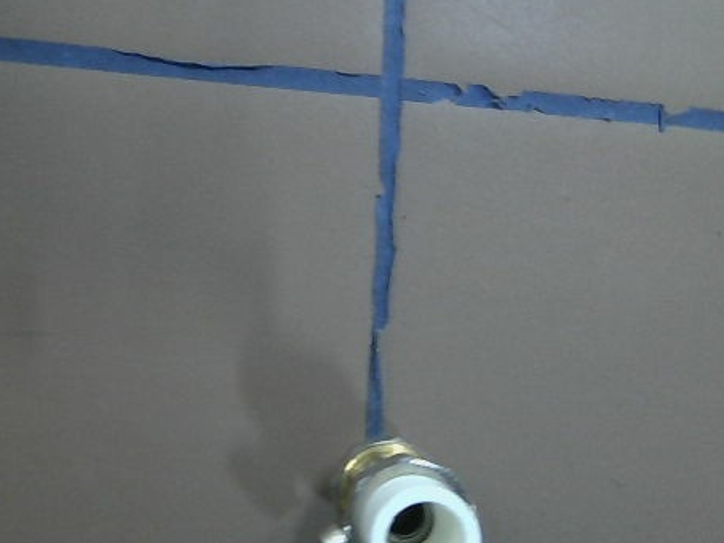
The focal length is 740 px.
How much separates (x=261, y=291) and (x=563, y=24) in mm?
181

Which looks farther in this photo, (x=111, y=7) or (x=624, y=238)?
(x=624, y=238)

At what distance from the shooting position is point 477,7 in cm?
33.2

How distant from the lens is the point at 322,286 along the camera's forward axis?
1.024 ft

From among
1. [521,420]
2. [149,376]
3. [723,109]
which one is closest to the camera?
[149,376]

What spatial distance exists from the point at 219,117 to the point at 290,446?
14.0 cm

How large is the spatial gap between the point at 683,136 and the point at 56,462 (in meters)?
0.30

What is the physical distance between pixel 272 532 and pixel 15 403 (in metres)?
0.11

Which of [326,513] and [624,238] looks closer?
[326,513]

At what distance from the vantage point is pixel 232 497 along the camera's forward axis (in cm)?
30.0

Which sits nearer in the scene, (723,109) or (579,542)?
(579,542)

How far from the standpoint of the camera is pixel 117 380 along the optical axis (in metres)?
0.30

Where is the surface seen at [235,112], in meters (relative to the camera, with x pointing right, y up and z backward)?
(-0.053, 0.067, -0.313)

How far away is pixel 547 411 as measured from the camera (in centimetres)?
32.1

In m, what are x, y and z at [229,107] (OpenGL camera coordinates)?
(-0.056, 0.069, -0.313)

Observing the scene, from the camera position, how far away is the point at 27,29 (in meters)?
0.30

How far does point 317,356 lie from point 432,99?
12.2 cm

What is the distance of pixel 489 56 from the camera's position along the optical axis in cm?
33.1

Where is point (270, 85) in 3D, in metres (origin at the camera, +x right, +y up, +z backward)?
(-0.039, 0.079, -0.316)

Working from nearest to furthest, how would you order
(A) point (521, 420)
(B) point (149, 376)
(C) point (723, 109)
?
1. (B) point (149, 376)
2. (A) point (521, 420)
3. (C) point (723, 109)

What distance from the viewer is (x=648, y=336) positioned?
0.33 metres

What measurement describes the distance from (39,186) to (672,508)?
0.30 m

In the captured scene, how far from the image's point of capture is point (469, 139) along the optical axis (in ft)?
1.07
